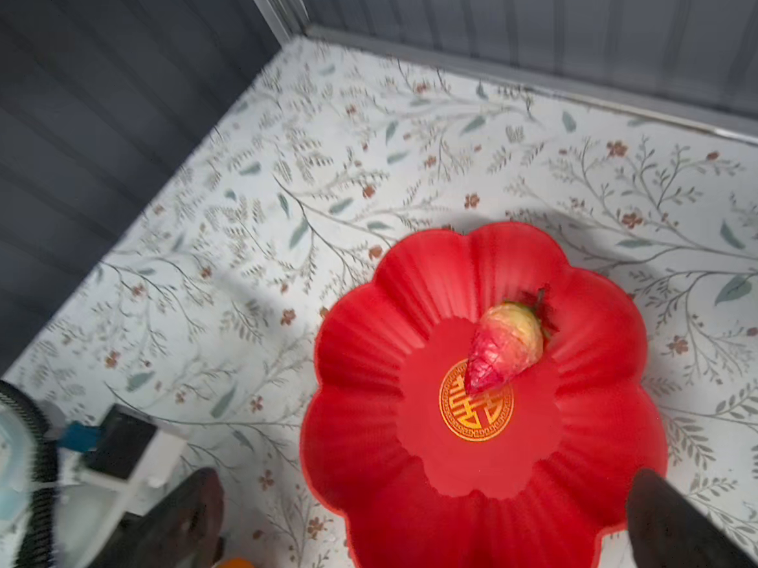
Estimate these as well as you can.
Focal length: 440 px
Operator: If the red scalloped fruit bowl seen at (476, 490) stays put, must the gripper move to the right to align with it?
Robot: Yes
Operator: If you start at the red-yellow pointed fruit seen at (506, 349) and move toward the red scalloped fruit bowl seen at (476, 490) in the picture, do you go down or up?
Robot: Down
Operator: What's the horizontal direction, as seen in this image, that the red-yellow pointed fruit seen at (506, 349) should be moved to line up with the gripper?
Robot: Left
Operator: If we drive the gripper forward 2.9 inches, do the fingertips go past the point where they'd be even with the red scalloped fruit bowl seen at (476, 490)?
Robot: No
